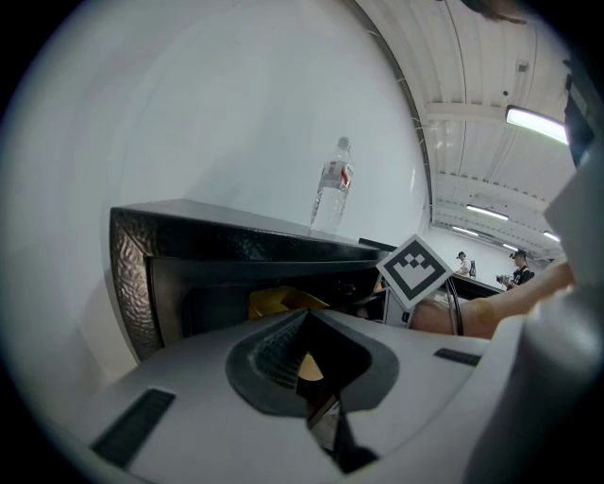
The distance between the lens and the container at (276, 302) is 0.276 m.
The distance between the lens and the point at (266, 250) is 0.089 m.
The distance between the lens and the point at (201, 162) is 0.291 m.
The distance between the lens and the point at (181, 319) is 0.061 m.
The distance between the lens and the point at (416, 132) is 1.459 m.
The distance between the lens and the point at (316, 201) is 0.301 m.
